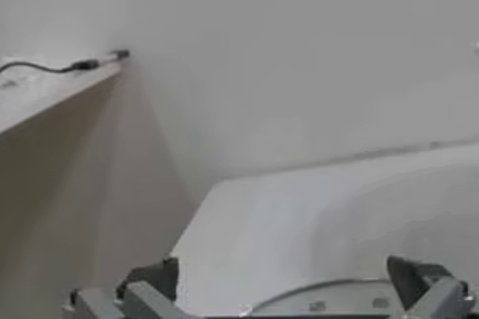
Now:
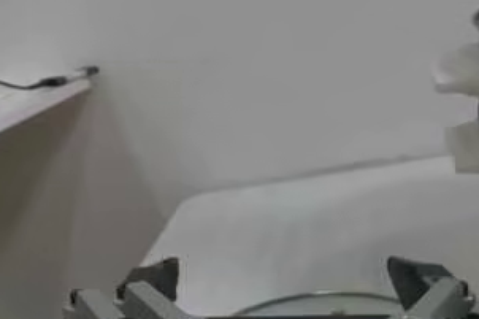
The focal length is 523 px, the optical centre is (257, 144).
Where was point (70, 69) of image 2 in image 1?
[101, 52]
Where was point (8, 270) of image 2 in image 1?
[37, 253]
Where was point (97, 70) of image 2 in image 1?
[128, 54]
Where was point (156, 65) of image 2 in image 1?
[186, 50]
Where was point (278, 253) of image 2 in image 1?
[312, 239]
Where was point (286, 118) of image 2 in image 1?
[317, 103]
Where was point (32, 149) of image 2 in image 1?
[62, 133]
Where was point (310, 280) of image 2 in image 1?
[346, 266]
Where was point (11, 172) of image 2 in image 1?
[41, 155]
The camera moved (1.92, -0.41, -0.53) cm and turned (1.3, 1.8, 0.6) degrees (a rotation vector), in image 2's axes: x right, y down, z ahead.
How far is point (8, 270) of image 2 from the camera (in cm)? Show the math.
In image 1: (37, 253)
Lens distortion: small
Corrected for the turn = (37, 253) rotated by (-1.3, -1.8, -0.6) degrees = (17, 269)
Shift in x = 17 - 8 = 9 px, too small to triangulate
Depth ~ 89.0 cm
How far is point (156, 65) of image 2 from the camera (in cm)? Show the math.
In image 1: (186, 50)
Lens distortion: small
Corrected for the turn = (186, 50) rotated by (-1.3, -1.8, -0.6) degrees = (169, 63)
Shift in x = 169 - 156 = 13 px
Pixels from centre = 169 - 257 = -88 px
Depth = (focal length * move right - pixels from centre * move ahead) / shift = (523 * 1.92 - (-88) * (-0.53)) / 13 = (1004.16 - 46.64) / 13 = 957.52 / 13 = 73.7 cm
